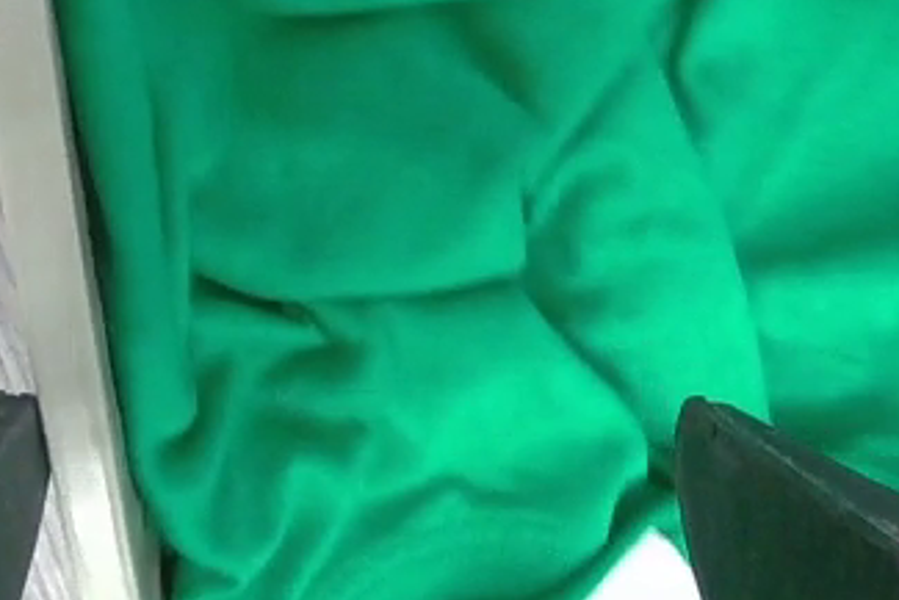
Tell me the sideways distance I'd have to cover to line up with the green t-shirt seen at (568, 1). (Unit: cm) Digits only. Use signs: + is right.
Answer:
3.7
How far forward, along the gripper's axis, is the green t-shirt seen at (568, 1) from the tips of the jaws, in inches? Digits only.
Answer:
3.1
